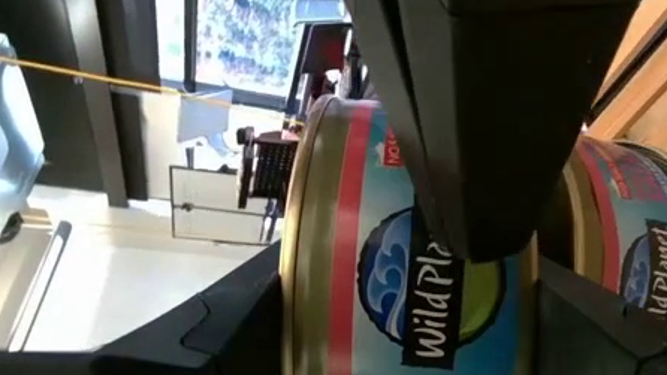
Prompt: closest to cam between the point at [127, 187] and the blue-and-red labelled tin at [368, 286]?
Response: blue-and-red labelled tin at [368, 286]

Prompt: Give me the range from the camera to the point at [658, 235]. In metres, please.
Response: 0.104

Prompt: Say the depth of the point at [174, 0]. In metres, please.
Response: 3.256

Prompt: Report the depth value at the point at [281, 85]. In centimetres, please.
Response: 373.6

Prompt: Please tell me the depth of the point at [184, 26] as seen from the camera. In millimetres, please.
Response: 3395

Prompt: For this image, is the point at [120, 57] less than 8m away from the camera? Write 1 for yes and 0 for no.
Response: 1

